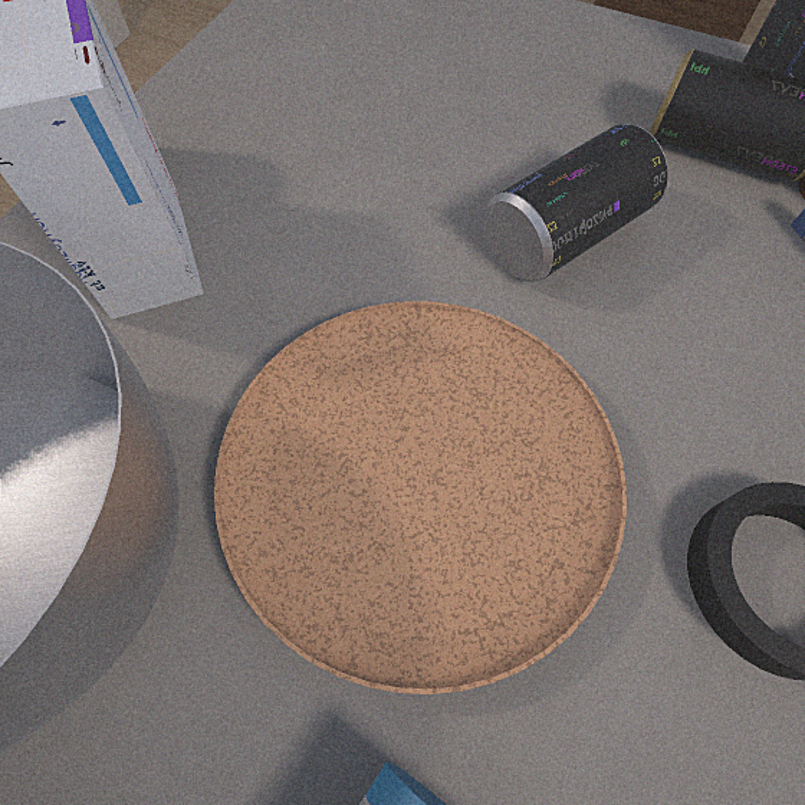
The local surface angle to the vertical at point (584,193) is 64°.
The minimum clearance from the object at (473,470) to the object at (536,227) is 0.041 m.
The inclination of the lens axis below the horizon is 63°.
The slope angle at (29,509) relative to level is 0°.
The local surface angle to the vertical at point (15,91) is 90°.
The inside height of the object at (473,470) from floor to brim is 0.014 m.
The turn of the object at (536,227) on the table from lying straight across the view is 37°.
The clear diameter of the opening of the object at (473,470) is 0.233 m.
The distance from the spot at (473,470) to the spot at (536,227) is 0.160 m.
